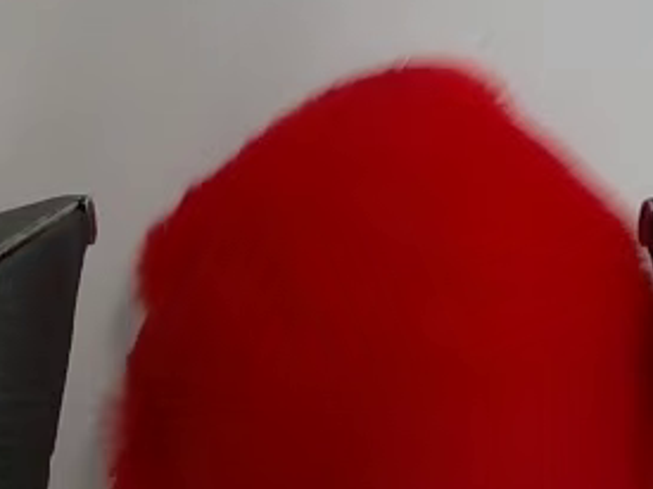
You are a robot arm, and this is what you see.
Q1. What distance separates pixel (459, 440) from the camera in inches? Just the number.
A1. 3.2

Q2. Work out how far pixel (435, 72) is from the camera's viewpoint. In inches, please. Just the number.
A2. 4.2

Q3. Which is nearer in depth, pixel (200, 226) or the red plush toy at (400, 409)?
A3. red plush toy at (400, 409)

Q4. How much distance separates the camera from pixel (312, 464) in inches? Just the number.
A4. 3.2

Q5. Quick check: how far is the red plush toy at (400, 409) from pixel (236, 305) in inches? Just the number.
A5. 0.8

